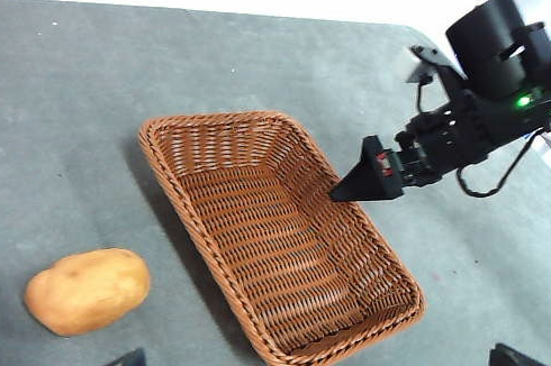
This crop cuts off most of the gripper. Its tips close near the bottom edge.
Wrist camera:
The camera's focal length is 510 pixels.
**How far must the fingertips go to be at the wicker basket at [315, 286]?
[1] 16.1 inches
[2] 32.2 inches**
1

**how much do we shift the wrist sideways to center the fingers on the brown potato at [88, 290]
[1] 6.9 inches left
[2] 6.9 inches right**
1

**Measured only along the gripper's pointing direction, how far away from the fingertips is the brown potato at [88, 290]?
[1] 9.4 inches
[2] 6.3 inches
[3] 20.5 inches
[4] 13.9 inches**
1

